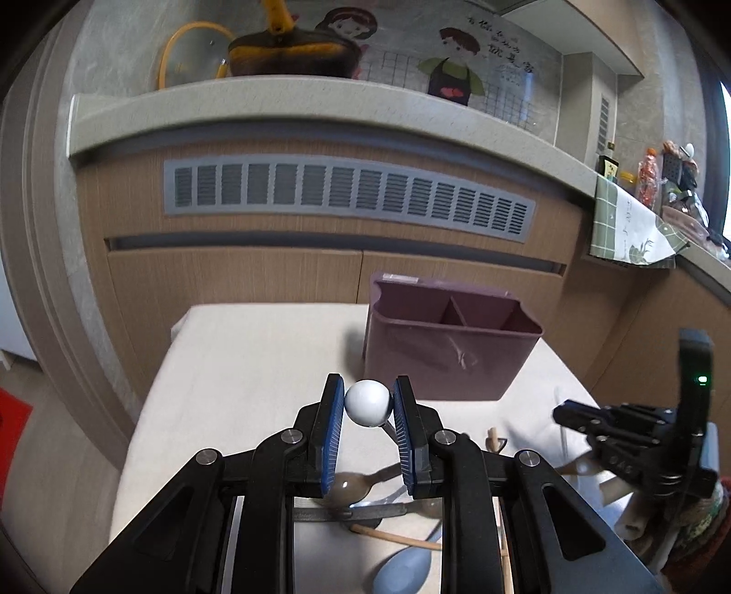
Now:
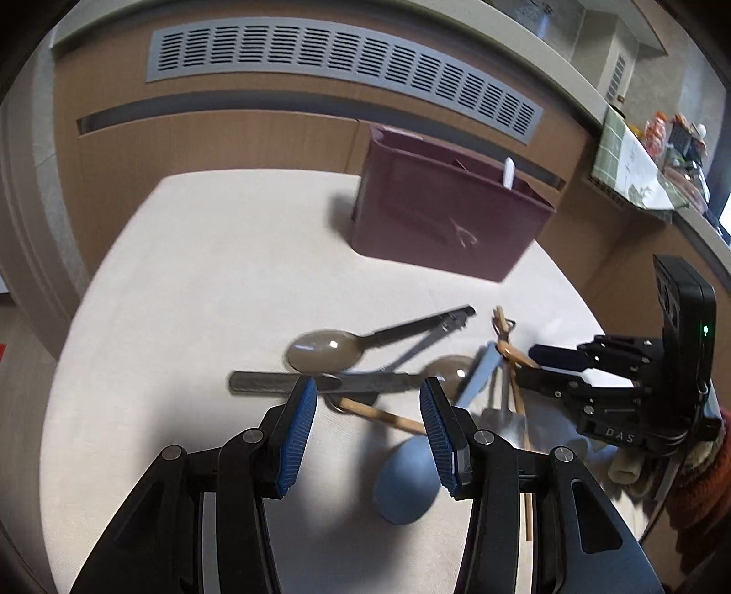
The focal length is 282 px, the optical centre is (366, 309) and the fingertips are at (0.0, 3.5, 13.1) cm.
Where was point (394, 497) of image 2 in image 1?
[390, 589]
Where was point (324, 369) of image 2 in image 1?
[338, 504]
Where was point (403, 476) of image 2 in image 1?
[395, 575]
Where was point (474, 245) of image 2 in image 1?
[474, 367]
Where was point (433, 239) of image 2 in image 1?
[436, 368]
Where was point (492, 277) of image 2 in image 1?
[490, 397]
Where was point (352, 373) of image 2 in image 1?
[361, 505]
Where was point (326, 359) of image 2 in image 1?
[339, 496]
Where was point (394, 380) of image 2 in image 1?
[394, 509]
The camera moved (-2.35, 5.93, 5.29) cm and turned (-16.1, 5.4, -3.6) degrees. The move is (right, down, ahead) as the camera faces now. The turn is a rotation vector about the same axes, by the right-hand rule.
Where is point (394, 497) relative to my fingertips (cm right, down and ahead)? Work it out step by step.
Match in image 1: (390, 589)
Lens distortion: too large to triangulate
Depth by eye ≈ 11.3 cm
Right of the camera ≈ 1.4 cm
Down from the camera ≈ 9.0 cm
From the fingertips = (right, down, depth) - fingertips = (1.4, 9.0, 11.3) - (0.0, 3.5, 13.1) = (1.4, 5.5, -1.8) cm
Between the fingers? no
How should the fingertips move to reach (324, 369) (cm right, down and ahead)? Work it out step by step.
Match in image 1: (338, 504)
Lens distortion: too large to triangulate
Depth by eye ≈ 16.1 cm
Right of the camera = (x - centre x) · depth / focal length = (324 - 366) · 16.1 / 282 = -2.4 cm
Down from the camera = (y - centre y) · depth / focal length = (369 - 309) · 16.1 / 282 = 3.4 cm
From the fingertips = (right, down, depth) - fingertips = (-2.4, 3.4, 16.1) - (0.0, 3.5, 13.1) = (-2.4, -0.1, 3.0) cm
Between the fingers? no
